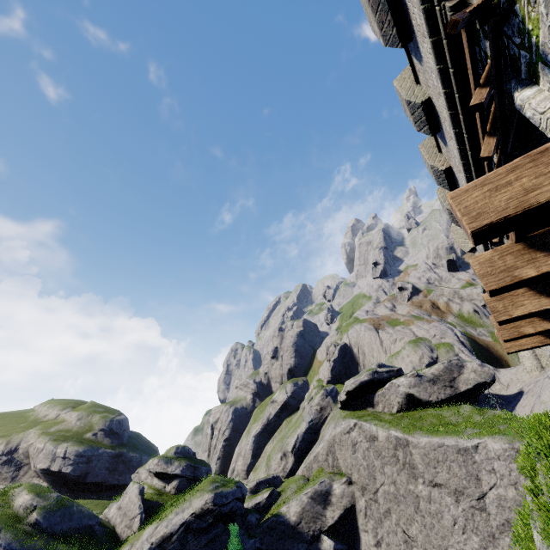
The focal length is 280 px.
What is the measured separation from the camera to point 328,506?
31.1 m

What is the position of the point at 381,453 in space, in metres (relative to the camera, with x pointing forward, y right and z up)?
(29.83, 11.51, -19.34)

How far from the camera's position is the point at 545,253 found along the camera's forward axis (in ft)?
10.8

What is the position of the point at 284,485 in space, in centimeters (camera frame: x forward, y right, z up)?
(3662, 120, -2810)

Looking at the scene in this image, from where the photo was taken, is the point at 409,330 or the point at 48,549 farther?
the point at 409,330

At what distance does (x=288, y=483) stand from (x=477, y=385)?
27.6m

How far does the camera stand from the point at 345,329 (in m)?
71.2

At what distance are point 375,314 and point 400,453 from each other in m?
49.7

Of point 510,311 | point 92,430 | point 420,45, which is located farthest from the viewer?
point 92,430

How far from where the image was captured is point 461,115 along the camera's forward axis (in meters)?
6.33

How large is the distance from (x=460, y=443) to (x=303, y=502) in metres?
18.4

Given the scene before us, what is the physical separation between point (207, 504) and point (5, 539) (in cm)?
1635

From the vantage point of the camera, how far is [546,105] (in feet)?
12.4

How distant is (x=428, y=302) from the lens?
236ft

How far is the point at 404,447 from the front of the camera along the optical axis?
2772 centimetres

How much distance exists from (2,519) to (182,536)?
1580 centimetres

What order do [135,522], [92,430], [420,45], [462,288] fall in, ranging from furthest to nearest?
[462,288] → [92,430] → [135,522] → [420,45]

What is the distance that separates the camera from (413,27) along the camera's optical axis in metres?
6.14

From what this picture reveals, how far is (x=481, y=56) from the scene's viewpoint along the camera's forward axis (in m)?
5.10

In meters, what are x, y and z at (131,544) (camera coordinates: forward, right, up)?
(26.48, -13.86, -25.95)

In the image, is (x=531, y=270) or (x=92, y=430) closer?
(x=531, y=270)

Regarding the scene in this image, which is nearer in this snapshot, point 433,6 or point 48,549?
point 433,6

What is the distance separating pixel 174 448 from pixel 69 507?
1315cm
